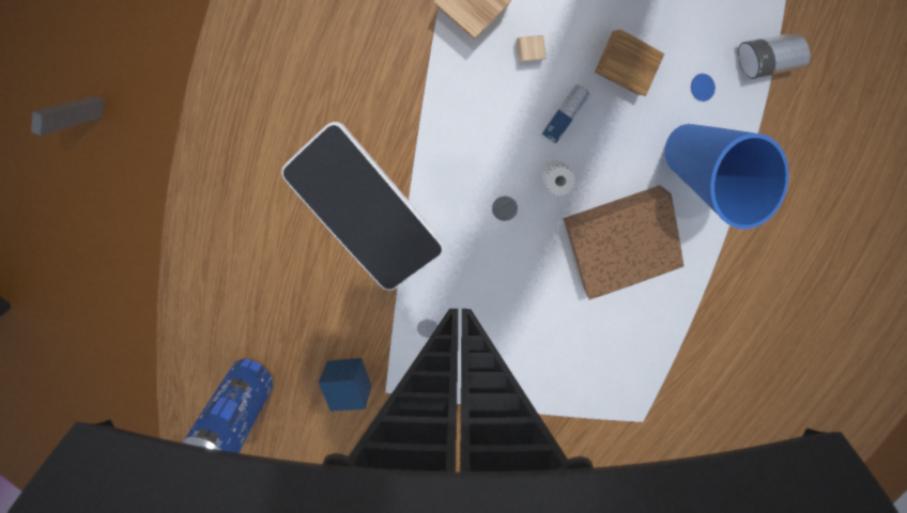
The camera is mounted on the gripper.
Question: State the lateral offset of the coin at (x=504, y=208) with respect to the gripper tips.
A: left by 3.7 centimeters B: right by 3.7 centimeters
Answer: B: right by 3.7 centimeters

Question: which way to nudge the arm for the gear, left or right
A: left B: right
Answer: B: right

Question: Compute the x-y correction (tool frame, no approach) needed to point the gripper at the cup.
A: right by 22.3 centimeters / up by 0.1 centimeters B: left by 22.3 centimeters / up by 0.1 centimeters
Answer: A: right by 22.3 centimeters / up by 0.1 centimeters

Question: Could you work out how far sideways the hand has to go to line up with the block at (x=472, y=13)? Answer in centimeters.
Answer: Right by 0.7 centimeters

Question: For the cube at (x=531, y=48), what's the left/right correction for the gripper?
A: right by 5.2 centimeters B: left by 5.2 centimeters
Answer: A: right by 5.2 centimeters

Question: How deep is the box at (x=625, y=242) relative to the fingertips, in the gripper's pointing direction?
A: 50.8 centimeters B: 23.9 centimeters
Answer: B: 23.9 centimeters

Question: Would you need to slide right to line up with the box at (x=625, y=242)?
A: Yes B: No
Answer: A: Yes

